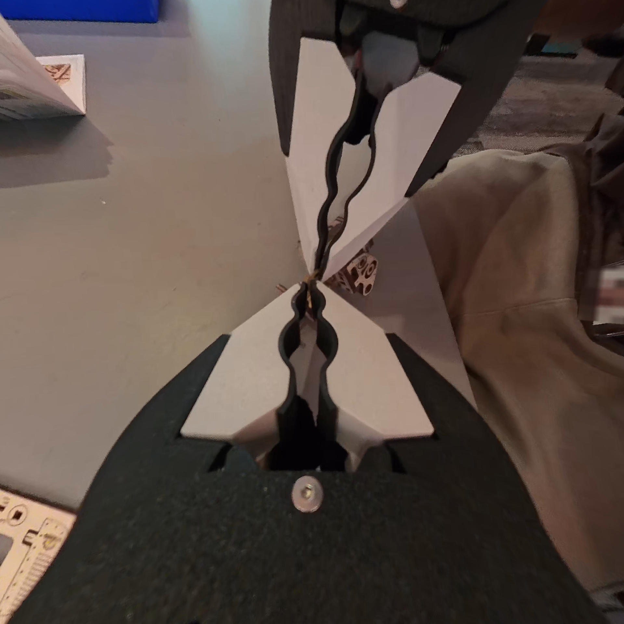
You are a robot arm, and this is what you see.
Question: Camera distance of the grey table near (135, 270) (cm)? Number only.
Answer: 19.6

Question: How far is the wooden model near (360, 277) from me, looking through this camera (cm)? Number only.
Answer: 18.4

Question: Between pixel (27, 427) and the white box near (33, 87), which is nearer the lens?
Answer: pixel (27, 427)

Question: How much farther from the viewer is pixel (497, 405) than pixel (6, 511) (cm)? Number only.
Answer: 11.6

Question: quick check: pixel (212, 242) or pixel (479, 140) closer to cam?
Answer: pixel (212, 242)

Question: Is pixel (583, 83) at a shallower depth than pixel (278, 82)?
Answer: nope

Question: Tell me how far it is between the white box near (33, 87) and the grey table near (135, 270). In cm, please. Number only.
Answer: 14.5

